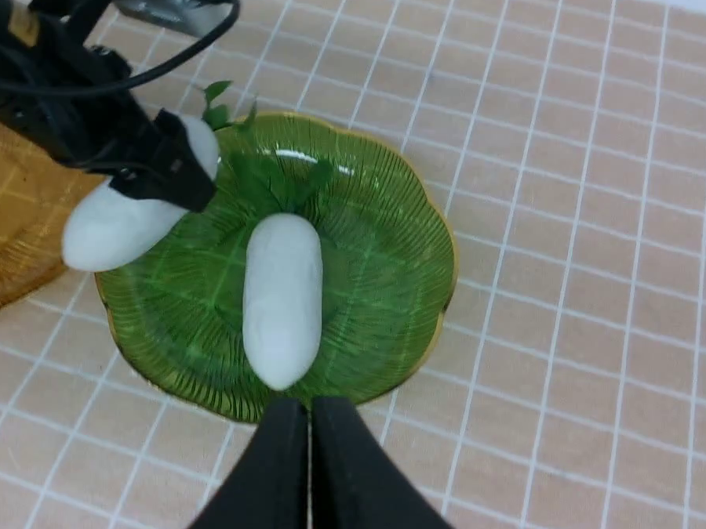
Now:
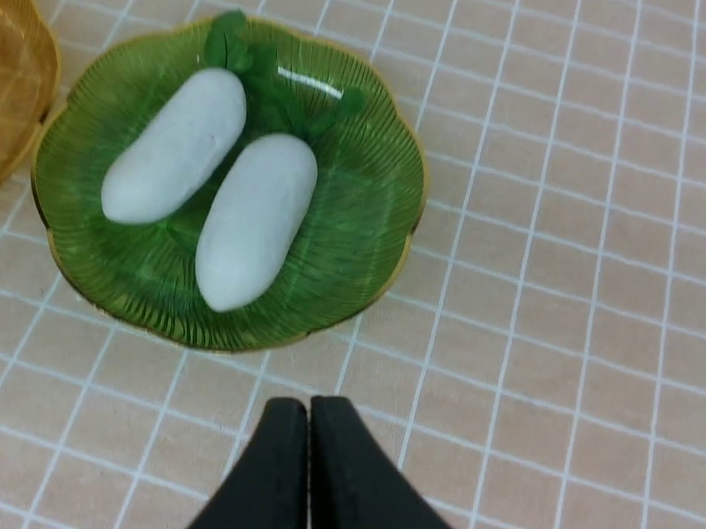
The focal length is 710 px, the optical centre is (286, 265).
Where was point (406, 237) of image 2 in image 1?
[439, 315]
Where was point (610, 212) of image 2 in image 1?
[636, 289]
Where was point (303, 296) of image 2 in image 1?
[342, 372]
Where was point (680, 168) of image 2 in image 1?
[703, 246]
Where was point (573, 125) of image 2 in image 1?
[598, 206]
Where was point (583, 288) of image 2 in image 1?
[612, 363]
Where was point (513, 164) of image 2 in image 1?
[540, 243]
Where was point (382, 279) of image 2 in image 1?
[416, 356]
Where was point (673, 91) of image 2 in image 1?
[694, 172]
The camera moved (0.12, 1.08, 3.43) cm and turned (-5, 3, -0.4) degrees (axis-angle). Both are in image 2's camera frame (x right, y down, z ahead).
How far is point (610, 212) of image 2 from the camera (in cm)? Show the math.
Match in image 1: (636, 289)
Lens distortion: small
Corrected for the turn = (636, 289) rotated by (5, -3, 0.4) degrees = (591, 229)
Parallax in x = 591 − 610 = -19 px
Pixels from centre = 591 − 286 = 305 px
Depth = (focal length × move right − pixels from centre × move ahead) / parallax = (710 × 0.12 − 305 × 3.43) / (-19) = (85.2 − 1046.15) / (-19) = -960.95 / (-19) = 50.6 cm
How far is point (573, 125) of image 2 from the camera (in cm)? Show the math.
Match in image 1: (598, 206)
Lens distortion: small
Corrected for the turn = (598, 206) rotated by (5, -3, 0.4) degrees = (558, 147)
Parallax in y = 147 − 125 = 22 px
Pixels from centre = 147 − 265 = -118 px
Depth = (focal length × move down − pixels from centre × move ahead) / parallax = (710 × 1.08 − (-118) × 3.43) / 22 = (766.8 − (-404.74)) / 22 = 1171.54 / 22 = 53.3 cm
